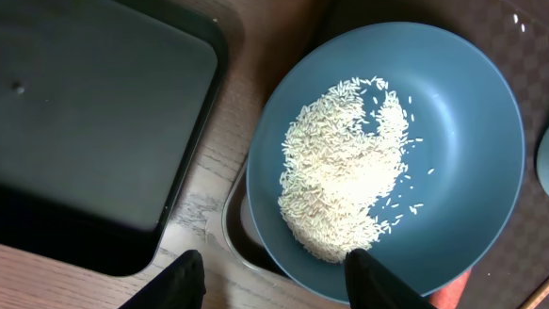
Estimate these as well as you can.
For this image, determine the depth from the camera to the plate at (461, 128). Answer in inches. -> 10
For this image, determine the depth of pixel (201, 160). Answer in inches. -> 10
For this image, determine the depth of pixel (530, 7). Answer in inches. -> 10
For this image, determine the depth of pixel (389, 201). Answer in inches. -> 10
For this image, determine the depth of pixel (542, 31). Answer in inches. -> 10
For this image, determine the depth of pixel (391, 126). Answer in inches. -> 10
